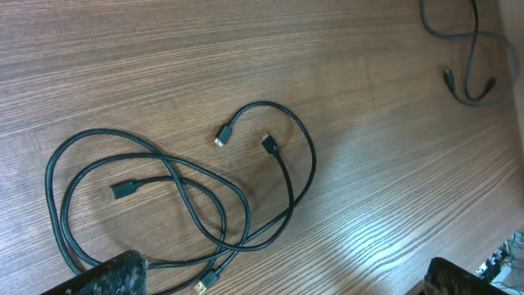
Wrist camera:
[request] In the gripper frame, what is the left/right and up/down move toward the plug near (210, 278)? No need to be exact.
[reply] Move 9cm left and 20cm down.
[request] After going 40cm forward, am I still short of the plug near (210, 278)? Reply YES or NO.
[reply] NO
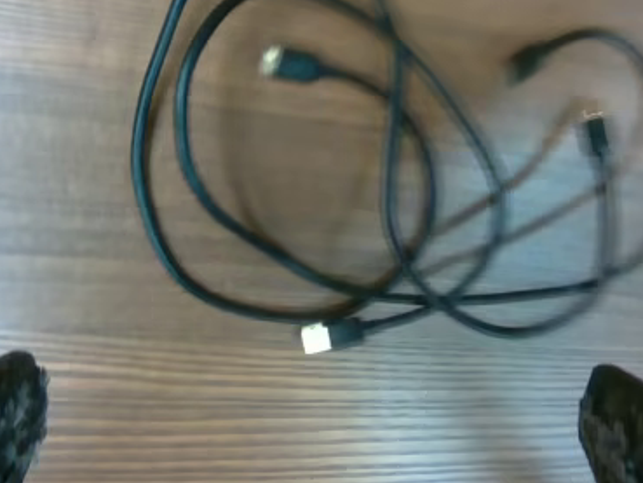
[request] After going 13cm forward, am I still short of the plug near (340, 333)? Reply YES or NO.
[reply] YES
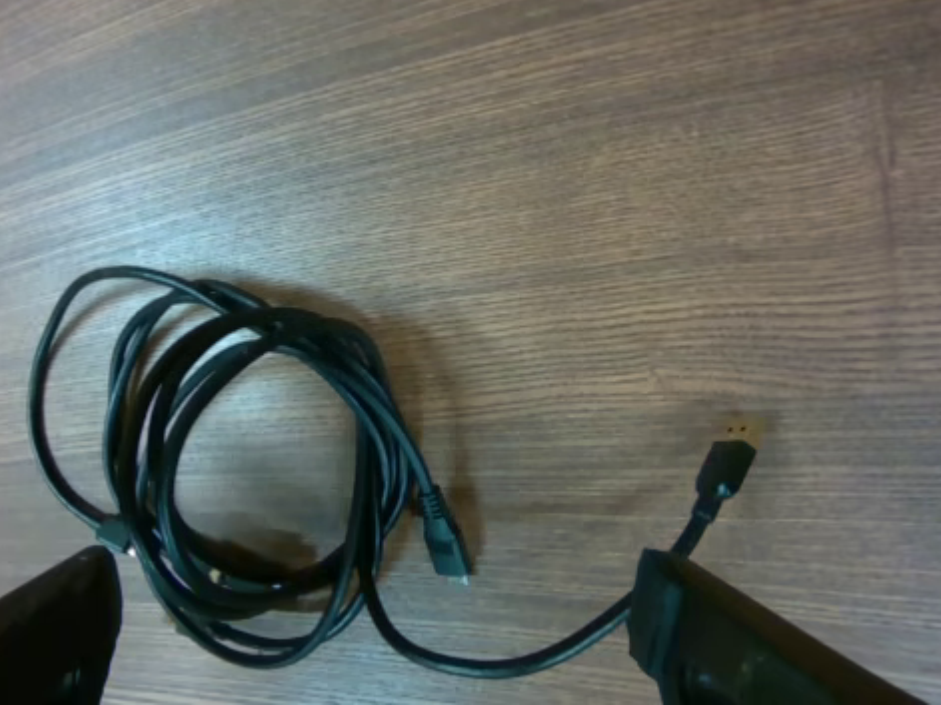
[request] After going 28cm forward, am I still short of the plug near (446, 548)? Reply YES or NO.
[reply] NO
